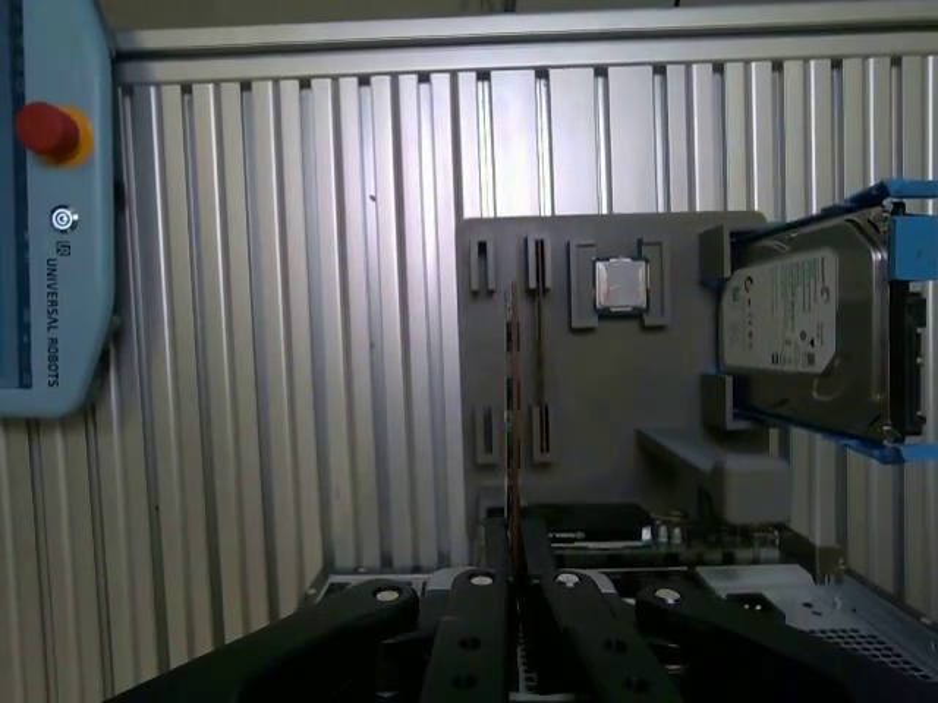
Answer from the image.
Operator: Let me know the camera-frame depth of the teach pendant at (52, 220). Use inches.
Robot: Around 13.8 in.
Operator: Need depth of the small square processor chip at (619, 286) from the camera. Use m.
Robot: Around 0.372 m.
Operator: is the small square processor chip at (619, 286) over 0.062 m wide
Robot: No.
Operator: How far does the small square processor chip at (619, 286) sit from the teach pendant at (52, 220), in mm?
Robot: Around 355 mm.
